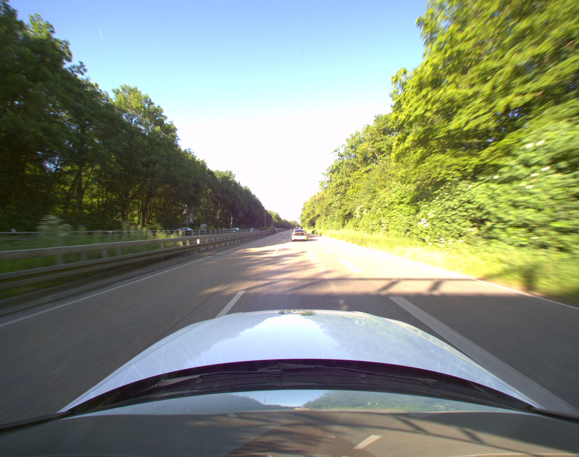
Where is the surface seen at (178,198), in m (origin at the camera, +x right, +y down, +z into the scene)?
(-22.97, -5.66, 43.36)

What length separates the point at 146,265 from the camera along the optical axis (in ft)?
28.3

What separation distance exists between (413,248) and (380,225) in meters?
9.27

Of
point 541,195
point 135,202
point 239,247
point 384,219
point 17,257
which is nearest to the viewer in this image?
point 17,257

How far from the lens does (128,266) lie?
7.64 m

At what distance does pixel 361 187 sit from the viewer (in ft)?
104

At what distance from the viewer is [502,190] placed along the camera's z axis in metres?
7.94

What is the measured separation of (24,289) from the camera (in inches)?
193

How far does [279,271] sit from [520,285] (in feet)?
21.6

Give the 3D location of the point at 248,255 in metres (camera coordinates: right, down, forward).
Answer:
(-2.57, 1.63, 12.53)

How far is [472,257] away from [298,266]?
19.9ft

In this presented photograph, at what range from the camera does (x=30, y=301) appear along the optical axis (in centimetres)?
455

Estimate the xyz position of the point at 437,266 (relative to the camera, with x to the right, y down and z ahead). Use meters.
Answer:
(5.61, 1.53, 8.44)

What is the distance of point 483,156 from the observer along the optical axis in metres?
8.18

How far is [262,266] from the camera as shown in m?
8.96

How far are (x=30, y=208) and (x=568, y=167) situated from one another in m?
34.0

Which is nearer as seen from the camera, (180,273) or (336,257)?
(180,273)

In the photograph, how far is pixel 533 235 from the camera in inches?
266

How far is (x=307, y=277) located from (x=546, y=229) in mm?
7128

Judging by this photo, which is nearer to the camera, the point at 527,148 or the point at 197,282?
the point at 197,282

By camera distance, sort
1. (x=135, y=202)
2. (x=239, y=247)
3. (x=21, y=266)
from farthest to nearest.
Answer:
(x=135, y=202) → (x=239, y=247) → (x=21, y=266)

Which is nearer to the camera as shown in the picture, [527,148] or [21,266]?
[21,266]

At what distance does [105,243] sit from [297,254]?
28.4ft
